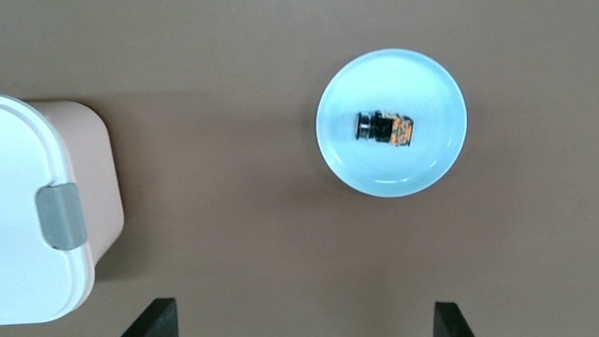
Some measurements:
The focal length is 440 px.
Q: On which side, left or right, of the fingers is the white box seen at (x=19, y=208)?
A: left
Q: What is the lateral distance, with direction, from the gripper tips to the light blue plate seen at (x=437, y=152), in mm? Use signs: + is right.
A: 141
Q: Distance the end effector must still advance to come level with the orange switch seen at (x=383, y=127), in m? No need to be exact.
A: 0.37
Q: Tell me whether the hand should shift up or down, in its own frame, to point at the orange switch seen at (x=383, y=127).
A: up
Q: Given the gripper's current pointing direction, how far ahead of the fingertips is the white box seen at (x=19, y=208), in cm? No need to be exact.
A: 25
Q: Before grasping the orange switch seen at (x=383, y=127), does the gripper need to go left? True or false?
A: false
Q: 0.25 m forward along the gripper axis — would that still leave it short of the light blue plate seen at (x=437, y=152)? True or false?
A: true
